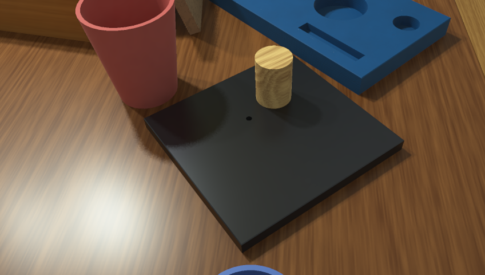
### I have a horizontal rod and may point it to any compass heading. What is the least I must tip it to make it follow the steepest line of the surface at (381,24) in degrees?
0

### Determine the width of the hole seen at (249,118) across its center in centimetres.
0.4

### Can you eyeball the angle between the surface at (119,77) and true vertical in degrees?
7

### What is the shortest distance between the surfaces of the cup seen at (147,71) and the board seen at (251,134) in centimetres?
1.4

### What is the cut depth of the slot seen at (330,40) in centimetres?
0.7

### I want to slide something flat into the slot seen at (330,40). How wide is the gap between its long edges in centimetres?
1.1

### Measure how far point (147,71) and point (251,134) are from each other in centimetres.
8.7

